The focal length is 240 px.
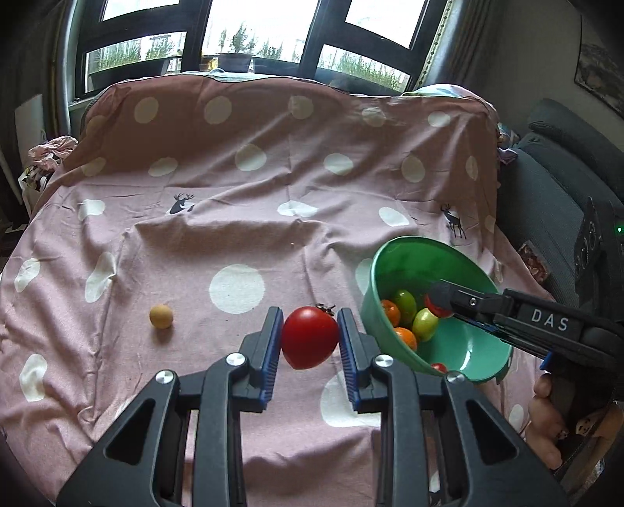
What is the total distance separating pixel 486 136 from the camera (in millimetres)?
505

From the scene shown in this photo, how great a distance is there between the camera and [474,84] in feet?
2.678

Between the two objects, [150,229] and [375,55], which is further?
[375,55]

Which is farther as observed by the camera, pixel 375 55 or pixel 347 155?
pixel 375 55

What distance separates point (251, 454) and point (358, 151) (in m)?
0.602

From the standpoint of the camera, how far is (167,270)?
10.51 inches

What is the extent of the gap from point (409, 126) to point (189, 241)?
613mm

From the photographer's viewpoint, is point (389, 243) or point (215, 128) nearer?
point (389, 243)

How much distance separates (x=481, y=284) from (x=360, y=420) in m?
0.249

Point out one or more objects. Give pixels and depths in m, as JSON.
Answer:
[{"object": "pink dotted cloth", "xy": [234, 234], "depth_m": 0.309}, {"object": "small tan ball-like fruit", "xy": [161, 316], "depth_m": 0.206}, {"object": "red tomato", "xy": [310, 337], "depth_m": 0.104}, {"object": "green bowl", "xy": [468, 351], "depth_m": 0.258}]

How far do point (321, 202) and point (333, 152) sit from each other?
172mm

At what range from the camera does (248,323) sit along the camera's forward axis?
24.9 centimetres

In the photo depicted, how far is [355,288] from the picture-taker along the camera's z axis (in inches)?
11.55

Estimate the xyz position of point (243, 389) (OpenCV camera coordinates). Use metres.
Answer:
(-0.023, 0.045, 0.069)

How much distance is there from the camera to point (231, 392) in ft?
0.212

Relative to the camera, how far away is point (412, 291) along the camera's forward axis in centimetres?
32.5

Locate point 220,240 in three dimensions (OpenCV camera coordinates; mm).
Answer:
(-123, -20, 302)

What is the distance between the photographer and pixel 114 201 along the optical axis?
12.57 inches
